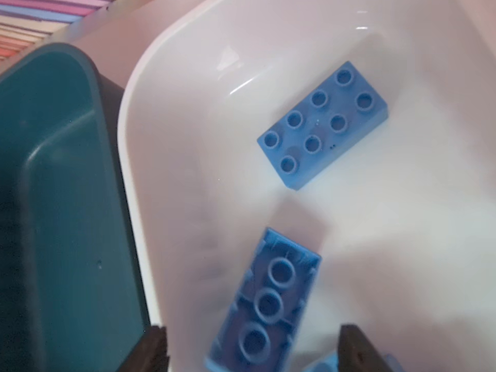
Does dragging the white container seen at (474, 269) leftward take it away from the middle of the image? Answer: no
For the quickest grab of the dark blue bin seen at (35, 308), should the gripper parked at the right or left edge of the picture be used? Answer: left
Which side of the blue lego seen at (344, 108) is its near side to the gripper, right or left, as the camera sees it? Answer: left
